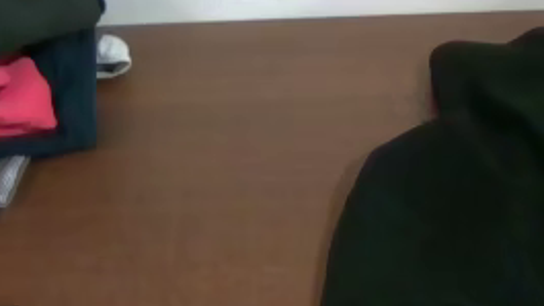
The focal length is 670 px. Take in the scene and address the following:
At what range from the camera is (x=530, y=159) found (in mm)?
397

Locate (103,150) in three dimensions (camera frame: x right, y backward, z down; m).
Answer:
(-0.109, -0.460, -0.002)

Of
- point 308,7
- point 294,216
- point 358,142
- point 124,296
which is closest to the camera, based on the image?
point 124,296

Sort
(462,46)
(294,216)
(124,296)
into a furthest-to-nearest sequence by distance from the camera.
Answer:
1. (462,46)
2. (294,216)
3. (124,296)

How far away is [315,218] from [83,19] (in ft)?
0.719

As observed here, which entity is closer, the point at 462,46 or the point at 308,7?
the point at 462,46

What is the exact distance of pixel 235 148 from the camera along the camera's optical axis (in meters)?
0.448

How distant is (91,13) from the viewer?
0.479m

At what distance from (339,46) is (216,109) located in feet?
0.441

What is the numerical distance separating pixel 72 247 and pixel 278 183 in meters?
0.119

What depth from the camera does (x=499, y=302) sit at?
313 mm

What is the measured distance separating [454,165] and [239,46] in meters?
0.247

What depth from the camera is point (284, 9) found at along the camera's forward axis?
0.618 metres

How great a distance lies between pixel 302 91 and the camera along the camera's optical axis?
504 mm

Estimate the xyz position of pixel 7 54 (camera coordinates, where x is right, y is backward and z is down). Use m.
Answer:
(-0.163, -0.437, -0.062)

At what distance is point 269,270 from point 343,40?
28.1 centimetres

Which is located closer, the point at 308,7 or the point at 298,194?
the point at 298,194

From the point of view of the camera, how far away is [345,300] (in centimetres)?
32.4

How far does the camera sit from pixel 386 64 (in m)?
0.527

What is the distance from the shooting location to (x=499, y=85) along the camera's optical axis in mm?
455

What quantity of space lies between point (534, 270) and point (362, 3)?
0.348 meters

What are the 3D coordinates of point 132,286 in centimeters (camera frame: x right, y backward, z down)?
(-6.8, -35.3, 6.6)

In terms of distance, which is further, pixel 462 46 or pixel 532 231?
pixel 462 46
